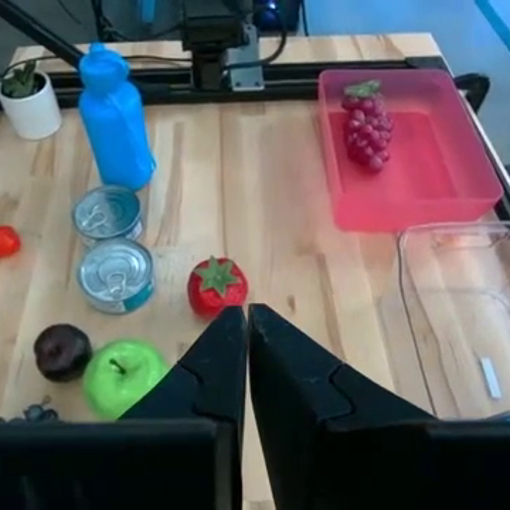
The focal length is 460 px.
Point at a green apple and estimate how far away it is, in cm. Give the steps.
Pixel: (129, 367)
Endpoints: (88, 400), (153, 346)
Apparent span = √((153 - 88)² + (400 - 346)²) = 85 px
True span ≈ 7.3 cm
Distance = focal length · true span / apparent span = 460 · 7.3 / 85 = 39.5 cm
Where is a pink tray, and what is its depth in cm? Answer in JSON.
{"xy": [437, 184], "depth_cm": 61.7}
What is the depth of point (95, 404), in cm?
39.8
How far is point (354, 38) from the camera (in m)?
0.83
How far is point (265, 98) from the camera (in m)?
0.73
